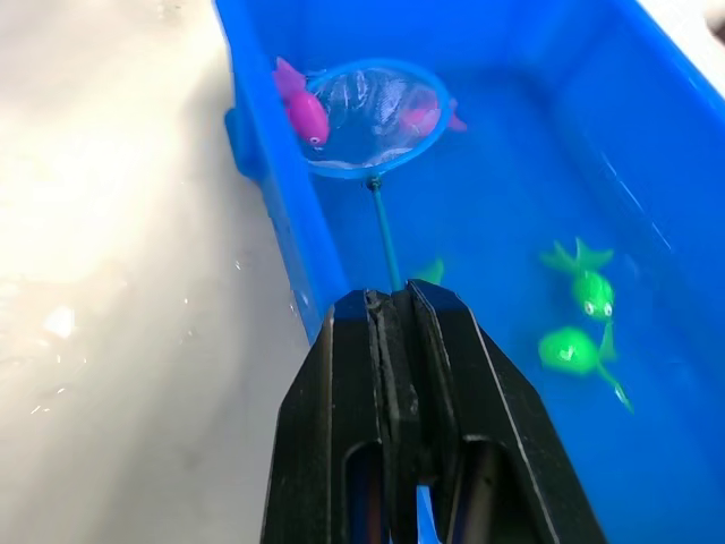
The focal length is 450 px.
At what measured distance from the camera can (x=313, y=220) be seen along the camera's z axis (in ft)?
0.395

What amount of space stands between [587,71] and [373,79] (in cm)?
12.8

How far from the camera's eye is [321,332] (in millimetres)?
73

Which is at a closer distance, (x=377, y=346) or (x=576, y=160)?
(x=377, y=346)

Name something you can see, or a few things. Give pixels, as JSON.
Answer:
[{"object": "net", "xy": [368, 118]}]

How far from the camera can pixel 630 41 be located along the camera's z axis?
0.699 feet

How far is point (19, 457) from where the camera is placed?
153 mm

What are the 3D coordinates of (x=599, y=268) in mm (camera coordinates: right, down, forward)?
(116, 0, 215)

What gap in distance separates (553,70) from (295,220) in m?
0.213

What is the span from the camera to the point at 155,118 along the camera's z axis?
0.773 ft

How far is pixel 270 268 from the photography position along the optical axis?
0.202 metres

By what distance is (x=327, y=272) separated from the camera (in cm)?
11.2

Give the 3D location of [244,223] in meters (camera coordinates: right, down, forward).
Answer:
(-0.057, -0.021, 0.212)

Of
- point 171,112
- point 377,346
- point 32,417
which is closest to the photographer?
point 377,346

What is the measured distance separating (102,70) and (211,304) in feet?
0.533

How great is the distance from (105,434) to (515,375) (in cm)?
15.8

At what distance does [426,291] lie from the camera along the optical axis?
0.272 ft

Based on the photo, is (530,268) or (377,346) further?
(530,268)
